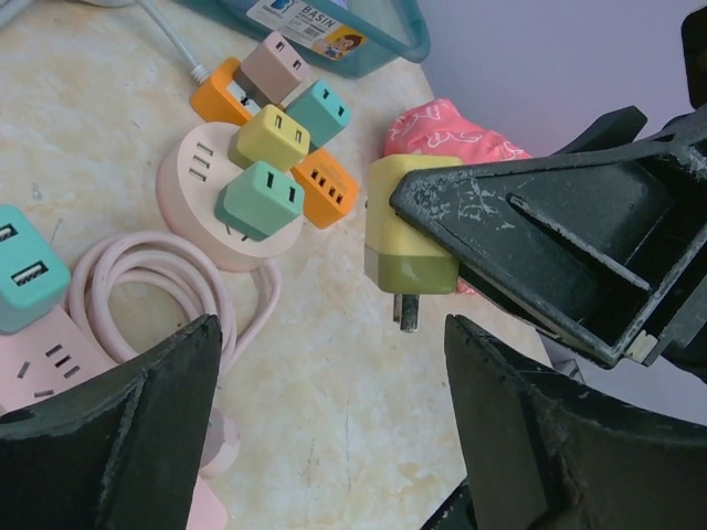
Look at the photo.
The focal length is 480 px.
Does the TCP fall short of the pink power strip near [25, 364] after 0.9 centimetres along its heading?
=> Yes.
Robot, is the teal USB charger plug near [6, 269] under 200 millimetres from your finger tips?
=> Yes.
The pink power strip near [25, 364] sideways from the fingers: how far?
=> 13.5 centimetres to the left.
